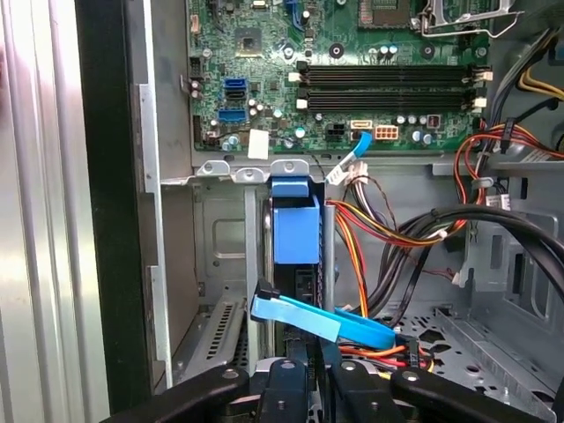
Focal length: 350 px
**Question:** If I'm looking through this camera, how far away is the spot at pixel 255,231 in m? No need to be exact. Reply in plain English.
**Answer:** Roughly 0.17 m.

**Question:** I need to know which of the spot at pixel 133,171 and the spot at pixel 468,172 is farther from the camera. Reply in plain English.
**Answer:** That's the spot at pixel 468,172.

**Question:** Along the viewing direction, how far away is the spot at pixel 345,104 in m? No need to be exact. Reply in plain English.
**Answer:** Maybe 0.29 m.

**Question:** Ranking the spot at pixel 389,351 and the spot at pixel 238,287 by distance from the camera, which comes out farther? Reply in plain English.
**Answer:** It would be the spot at pixel 238,287.

**Question:** Give an estimate of the distance between the spot at pixel 468,172 and the spot at pixel 389,351. Report lengths in m. No need to be exact. Reply in plain English.
**Answer:** Estimated: 0.21 m.

**Question:** what is distance of the spot at pixel 226,51 to the camera
Report lengths in m. No need to be exact. Reply in plain English.
**Answer:** It's about 0.29 m away.

